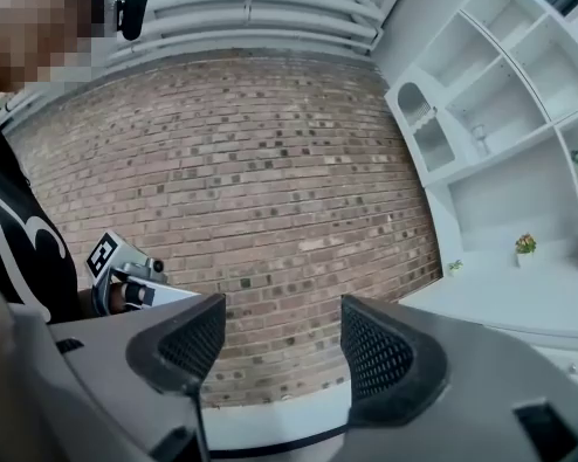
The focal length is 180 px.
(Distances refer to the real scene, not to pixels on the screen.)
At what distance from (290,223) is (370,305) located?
722 millimetres

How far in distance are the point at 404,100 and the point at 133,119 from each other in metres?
1.612

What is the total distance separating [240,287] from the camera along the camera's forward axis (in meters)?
0.723

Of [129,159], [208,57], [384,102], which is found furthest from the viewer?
[384,102]

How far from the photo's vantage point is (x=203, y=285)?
689 mm

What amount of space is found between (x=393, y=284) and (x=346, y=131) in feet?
2.960

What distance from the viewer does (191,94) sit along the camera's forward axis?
75.9 centimetres

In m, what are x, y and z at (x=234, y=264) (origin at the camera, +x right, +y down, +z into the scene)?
(-0.228, 0.146, 0.727)

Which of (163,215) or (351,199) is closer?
(163,215)

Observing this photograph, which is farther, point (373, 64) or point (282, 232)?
point (373, 64)

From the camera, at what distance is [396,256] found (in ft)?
2.943

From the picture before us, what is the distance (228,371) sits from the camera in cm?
66.8

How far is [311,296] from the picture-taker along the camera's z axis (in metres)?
0.781

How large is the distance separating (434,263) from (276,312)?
0.999 metres

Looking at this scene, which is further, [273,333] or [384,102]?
[384,102]

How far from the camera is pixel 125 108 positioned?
0.662 metres

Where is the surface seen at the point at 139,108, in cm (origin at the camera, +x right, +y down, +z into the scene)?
(-87.3, -69.9, 68.3)

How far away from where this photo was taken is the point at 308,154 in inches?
33.75

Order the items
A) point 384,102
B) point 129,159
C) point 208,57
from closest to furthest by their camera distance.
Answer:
1. point 129,159
2. point 208,57
3. point 384,102

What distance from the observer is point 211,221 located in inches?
28.49

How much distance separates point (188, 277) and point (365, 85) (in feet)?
5.548

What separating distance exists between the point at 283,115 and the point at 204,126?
1.441 feet

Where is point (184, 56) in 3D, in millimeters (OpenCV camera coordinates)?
(-734, -1219, 774)
